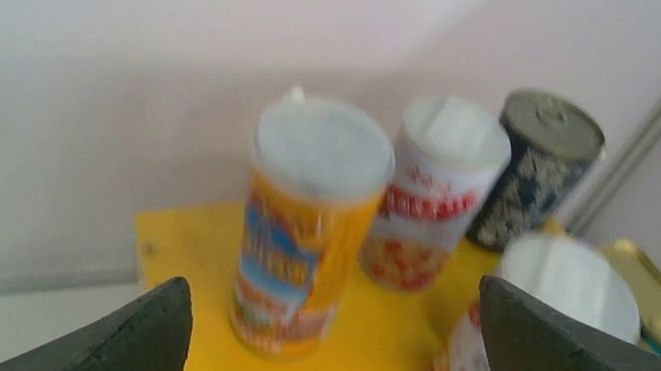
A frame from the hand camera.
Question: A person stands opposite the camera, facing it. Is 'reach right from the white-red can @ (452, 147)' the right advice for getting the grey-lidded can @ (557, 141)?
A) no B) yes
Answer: A)

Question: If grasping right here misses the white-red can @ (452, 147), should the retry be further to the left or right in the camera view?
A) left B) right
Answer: B)

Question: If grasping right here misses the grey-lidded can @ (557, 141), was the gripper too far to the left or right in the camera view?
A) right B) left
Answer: B)

